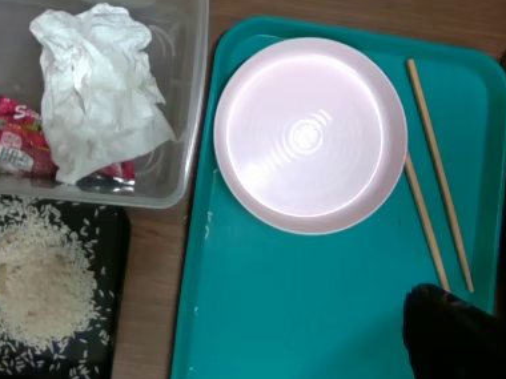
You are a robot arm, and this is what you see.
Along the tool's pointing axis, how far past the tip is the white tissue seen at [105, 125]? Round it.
27 cm

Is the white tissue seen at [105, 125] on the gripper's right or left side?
left

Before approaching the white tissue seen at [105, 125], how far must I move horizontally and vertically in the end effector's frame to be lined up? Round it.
left: 8 cm; down: 8 cm

